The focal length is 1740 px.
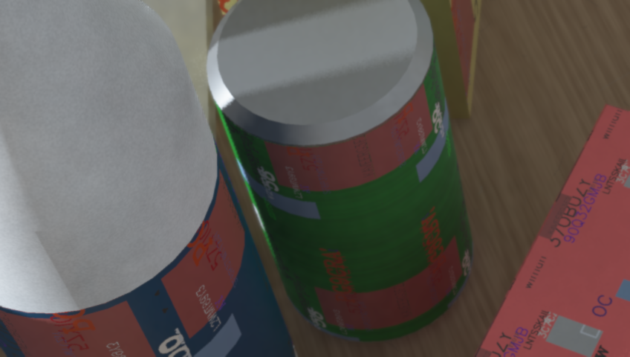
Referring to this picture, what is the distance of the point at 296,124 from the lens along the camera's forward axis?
481mm

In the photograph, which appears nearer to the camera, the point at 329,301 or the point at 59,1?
the point at 59,1

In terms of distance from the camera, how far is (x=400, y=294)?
0.552 metres

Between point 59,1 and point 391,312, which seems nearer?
point 59,1

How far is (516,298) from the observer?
1.608 feet

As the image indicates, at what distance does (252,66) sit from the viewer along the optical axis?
1.626 feet

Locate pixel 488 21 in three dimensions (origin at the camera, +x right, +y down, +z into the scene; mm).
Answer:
(64, -58, 646)

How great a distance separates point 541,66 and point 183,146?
0.807ft

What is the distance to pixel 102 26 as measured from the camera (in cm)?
39.1

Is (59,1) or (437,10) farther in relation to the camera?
(437,10)

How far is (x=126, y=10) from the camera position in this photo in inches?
15.91

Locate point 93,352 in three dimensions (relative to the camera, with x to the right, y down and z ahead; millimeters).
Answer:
(-56, 44, 444)

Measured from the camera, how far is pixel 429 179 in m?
0.518

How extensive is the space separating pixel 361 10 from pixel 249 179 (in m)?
0.062

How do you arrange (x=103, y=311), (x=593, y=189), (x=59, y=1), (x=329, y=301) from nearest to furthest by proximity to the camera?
1. (x=59, y=1)
2. (x=103, y=311)
3. (x=593, y=189)
4. (x=329, y=301)

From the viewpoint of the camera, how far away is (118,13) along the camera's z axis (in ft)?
1.310

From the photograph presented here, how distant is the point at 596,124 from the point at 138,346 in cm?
15.9

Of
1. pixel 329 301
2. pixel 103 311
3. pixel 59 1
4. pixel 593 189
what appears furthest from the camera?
pixel 329 301

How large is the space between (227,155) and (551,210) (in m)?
0.164

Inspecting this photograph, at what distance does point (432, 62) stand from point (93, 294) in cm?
12.8

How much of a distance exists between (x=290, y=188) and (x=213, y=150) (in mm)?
66

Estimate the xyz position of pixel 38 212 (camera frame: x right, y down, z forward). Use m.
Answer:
(-0.063, 0.008, 0.394)

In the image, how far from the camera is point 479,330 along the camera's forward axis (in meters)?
0.574
